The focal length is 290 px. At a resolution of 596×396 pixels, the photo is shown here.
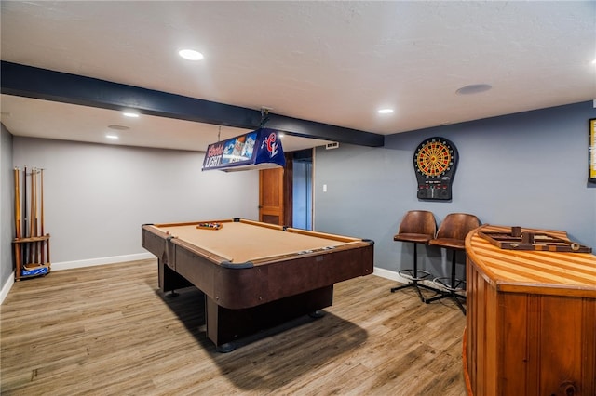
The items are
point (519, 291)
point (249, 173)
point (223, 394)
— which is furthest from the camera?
point (249, 173)

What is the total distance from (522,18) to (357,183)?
11.6 feet

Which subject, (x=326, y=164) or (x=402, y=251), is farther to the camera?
(x=326, y=164)

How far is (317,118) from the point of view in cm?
344

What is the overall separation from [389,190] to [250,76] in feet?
9.74

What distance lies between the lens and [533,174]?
3117 mm

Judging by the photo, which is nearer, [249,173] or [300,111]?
[300,111]

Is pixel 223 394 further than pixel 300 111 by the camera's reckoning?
No

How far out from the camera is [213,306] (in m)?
2.46

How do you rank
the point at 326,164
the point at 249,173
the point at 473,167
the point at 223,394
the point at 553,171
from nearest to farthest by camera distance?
the point at 223,394
the point at 553,171
the point at 473,167
the point at 326,164
the point at 249,173

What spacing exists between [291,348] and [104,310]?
7.33 feet

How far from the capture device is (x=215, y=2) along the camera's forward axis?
1.31 metres

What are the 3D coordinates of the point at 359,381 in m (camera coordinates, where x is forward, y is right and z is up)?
(2.08, 0.44, -1.31)

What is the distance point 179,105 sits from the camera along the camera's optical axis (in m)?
2.61

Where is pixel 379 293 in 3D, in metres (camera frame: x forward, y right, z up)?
(3.84, 1.08, -1.26)

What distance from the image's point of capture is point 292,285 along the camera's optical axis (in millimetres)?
2123

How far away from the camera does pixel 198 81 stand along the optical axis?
2.27 m

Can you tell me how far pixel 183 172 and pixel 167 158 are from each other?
425mm

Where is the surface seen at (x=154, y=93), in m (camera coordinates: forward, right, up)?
(2.47, -1.22, 0.89)

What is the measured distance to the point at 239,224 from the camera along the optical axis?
183 inches

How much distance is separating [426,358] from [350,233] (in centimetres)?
273

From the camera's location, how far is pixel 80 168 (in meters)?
5.07

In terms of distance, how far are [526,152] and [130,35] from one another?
3.76m
